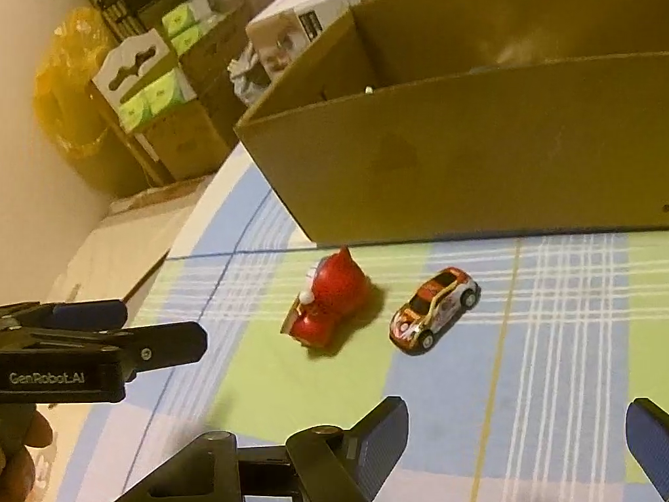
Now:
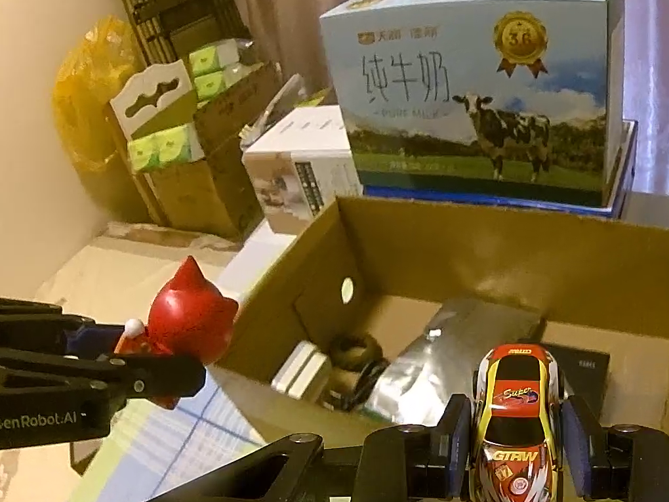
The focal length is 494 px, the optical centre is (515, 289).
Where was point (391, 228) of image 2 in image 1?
[406, 22]
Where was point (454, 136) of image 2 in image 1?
out of view
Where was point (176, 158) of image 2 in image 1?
[169, 103]
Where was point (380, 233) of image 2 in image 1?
[396, 31]
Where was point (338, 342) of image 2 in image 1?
hidden
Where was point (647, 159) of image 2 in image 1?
hidden
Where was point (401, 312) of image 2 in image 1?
hidden
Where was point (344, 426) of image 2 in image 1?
[396, 108]
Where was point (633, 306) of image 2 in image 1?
[649, 41]
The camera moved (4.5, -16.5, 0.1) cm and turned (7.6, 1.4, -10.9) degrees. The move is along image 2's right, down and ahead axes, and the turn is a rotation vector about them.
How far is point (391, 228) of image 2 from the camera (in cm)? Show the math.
In image 1: (406, 22)
Lens distortion: too large to triangulate
Estimated depth ~ 45.6 cm
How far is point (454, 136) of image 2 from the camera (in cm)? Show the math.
In image 1: out of view, so can't triangulate
Estimated depth ~ 45.4 cm
